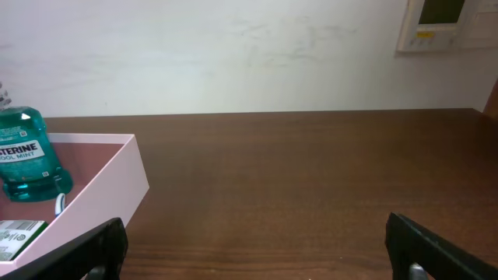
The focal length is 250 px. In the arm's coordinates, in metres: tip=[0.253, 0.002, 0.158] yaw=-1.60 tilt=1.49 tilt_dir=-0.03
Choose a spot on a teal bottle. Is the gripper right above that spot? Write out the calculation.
Teal bottle: pixel (35, 177)
Where the gripper would land: below the image
Gap right in the image ≈ -0.295 m
Gap up in the image ≈ 0.206 m
Image right, in the arm's axes = (cos(yaw), sin(yaw)) = (cos(-1.60), sin(-1.60)) = (-0.029, -1.000)
Image up, in the arm's axes = (-sin(yaw), cos(yaw)) = (1.000, -0.029)
Move = gap right × image right + gap up × image up = -0.295 × (-0.029, -1.000) + 0.206 × (1.000, -0.029) = (0.215, 0.289) m
Goal = tip + move = (0.253, 0.002) + (0.215, 0.289) = (0.468, 0.291) m
Distance to move = √(0.215² + 0.289²) = 0.360 m
Lined up (within 0.02 m)? 0.360 ≥ 0.02, so no
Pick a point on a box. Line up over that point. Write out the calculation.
Box: pixel (99, 156)
Where the gripper would land: below the image
Gap right in the image ≈ -0.216 m
Gap up in the image ≈ 0.235 m
Image right, in the arm's axes = (cos(yaw), sin(yaw)) = (cos(-1.60), sin(-1.60)) = (-0.029, -1.000)
Image up, in the arm's axes = (-sin(yaw), cos(yaw)) = (1.000, -0.029)
Move = gap right × image right + gap up × image up = -0.216 × (-0.029, -1.000) + 0.235 × (1.000, -0.029) = (0.241, 0.209) m
Goal = tip + move = (0.253, 0.002) + (0.241, 0.209) = (0.494, 0.211) m
Distance to move = √(0.241² + 0.209²) = 0.319 m
Lined up already (within 0.02 m)? 0.319 ≥ 0.02, so no
